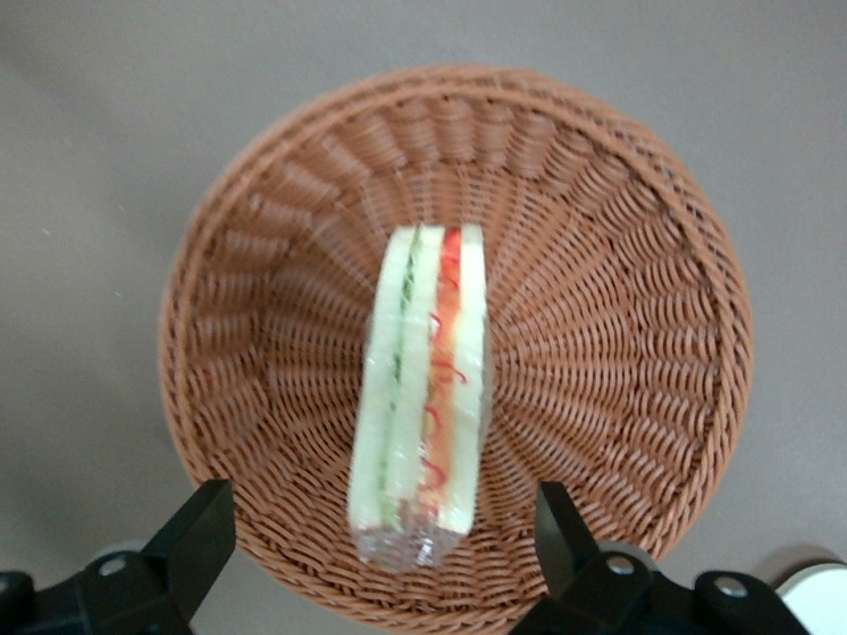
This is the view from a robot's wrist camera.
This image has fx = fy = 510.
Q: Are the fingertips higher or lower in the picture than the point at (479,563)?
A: The fingertips are higher in the picture.
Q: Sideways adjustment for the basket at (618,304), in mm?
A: Best guess: 121 millimetres to the right.
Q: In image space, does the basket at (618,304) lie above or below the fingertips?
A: The basket at (618,304) appears above the fingertips in the frame.
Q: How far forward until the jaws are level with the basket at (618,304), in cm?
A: Roughly 13.4 centimetres ahead of the tips.
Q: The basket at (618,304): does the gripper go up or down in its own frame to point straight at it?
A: It's up in the gripper's frame.
